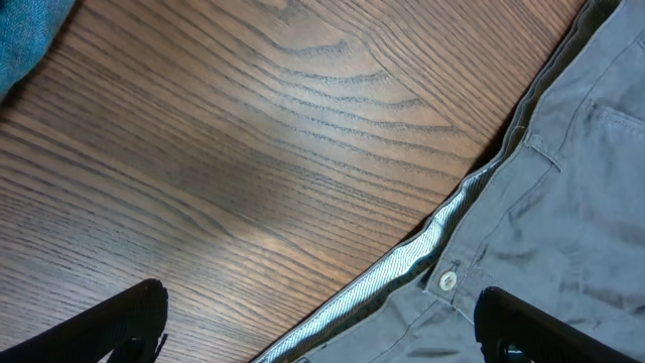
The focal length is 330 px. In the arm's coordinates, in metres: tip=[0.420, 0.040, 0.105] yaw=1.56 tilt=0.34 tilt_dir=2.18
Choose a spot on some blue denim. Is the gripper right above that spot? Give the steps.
Blue denim: at (32, 18)
Going straight down, the gripper lands at: (270, 191)
Error right in the image ≈ -0.095 m
Error up in the image ≈ 0.086 m
Image right, in the arm's axes = (cos(yaw), sin(yaw)) = (cos(1.56), sin(1.56)) = (0.011, 1.000)
Image up, in the arm's axes = (-sin(yaw), cos(yaw)) = (-1.000, 0.011)
Move = error right · image right + error up · image up = -0.095 · (0.011, 1.000) + 0.086 · (-1.000, 0.011) = (-0.087, -0.094) m
Target = tip + move = (0.420, 0.040) + (-0.087, -0.094) = (0.333, -0.054) m
Distance to move = √((-0.087)² + (-0.094)²) = 0.128 m
Lined up (within 0.02 m)? 0.128 ≥ 0.02, so no
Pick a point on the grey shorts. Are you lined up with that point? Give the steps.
Grey shorts: at (536, 230)
Going straight down, the gripper lands at: (270, 191)
Error right in the image ≈ 0.219 m
Error up in the image ≈ -0.049 m
Image right, in the arm's axes = (cos(yaw), sin(yaw)) = (cos(1.56), sin(1.56)) = (0.011, 1.000)
Image up, in the arm's axes = (-sin(yaw), cos(yaw)) = (-1.000, 0.011)
Move = error right · image right + error up · image up = 0.219 · (0.011, 1.000) + (-0.049) · (-1.000, 0.011) = (0.051, 0.218) m
Target = tip + move = (0.420, 0.040) + (0.051, 0.218) = (0.471, 0.258) m
Distance to move = √(0.051² + 0.218²) = 0.224 m
Lined up (within 0.02 m)? 0.224 ≥ 0.02, so no
